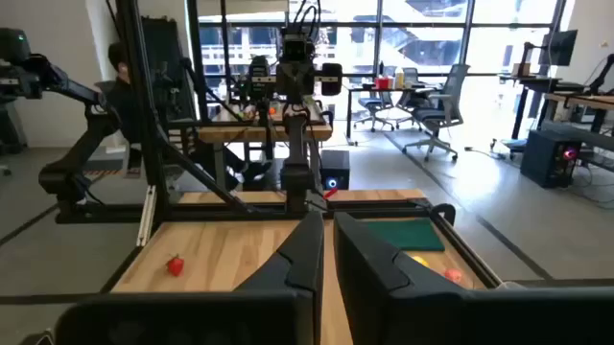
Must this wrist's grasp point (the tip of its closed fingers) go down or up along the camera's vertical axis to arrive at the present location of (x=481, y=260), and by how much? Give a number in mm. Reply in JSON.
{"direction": "down", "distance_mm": 166}

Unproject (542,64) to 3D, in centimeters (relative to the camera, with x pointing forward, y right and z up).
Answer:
(355.1, 270.6, 124.2)

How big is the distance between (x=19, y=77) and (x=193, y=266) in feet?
1.745

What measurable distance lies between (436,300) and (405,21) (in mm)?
4800

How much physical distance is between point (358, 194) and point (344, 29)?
12.513 ft

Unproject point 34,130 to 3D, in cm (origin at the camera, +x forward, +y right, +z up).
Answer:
(390.7, -345.7, 52.8)

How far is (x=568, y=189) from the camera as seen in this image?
3.073 meters

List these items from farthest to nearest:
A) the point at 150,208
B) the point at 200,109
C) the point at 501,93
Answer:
the point at 501,93
the point at 200,109
the point at 150,208

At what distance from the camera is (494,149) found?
4.207 metres

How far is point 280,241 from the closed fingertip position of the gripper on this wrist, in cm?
66.5

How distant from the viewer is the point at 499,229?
2380 millimetres

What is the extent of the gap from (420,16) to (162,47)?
330.6cm

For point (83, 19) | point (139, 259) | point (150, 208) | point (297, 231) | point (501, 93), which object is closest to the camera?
point (297, 231)

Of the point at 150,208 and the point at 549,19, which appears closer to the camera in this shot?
the point at 150,208

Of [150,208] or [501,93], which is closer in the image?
[150,208]

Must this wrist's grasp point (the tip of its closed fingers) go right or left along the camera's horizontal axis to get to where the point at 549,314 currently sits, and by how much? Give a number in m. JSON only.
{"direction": "right", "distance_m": 0.018}

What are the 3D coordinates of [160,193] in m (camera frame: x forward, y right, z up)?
(0.804, -0.379, -0.053)

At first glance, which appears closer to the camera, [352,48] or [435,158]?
[435,158]

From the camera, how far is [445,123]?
3.918 meters

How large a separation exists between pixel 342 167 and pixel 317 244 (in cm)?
217.4

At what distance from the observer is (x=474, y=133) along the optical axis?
4557mm

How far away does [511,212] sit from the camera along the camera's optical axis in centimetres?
262.6

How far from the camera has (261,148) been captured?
221.0 centimetres

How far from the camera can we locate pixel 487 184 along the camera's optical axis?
319.3 cm

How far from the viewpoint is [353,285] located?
0.269 ft

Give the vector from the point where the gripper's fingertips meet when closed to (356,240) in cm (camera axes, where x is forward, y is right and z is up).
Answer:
(-2.7, 0.2, 0.1)

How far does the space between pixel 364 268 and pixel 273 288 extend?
2.4 centimetres
